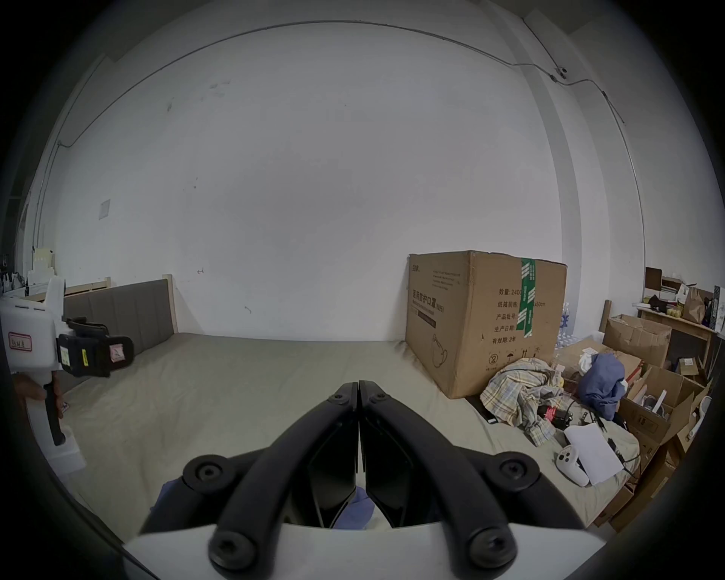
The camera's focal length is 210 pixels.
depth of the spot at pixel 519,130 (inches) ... 43.6
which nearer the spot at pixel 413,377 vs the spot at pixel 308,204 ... spot at pixel 413,377
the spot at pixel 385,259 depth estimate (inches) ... 46.3
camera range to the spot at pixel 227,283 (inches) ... 43.5
